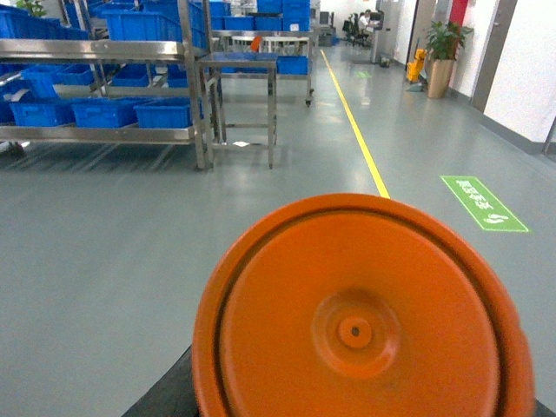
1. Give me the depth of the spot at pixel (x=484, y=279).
7.0 cm
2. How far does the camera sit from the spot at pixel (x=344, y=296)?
7.7 cm
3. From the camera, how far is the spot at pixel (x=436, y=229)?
7.4 cm
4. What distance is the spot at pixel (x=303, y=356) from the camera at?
7.3 cm
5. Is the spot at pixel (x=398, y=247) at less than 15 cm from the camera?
yes
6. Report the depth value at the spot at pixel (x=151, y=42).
208.1 cm
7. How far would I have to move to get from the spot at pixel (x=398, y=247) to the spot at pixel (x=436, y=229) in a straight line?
0.9 cm
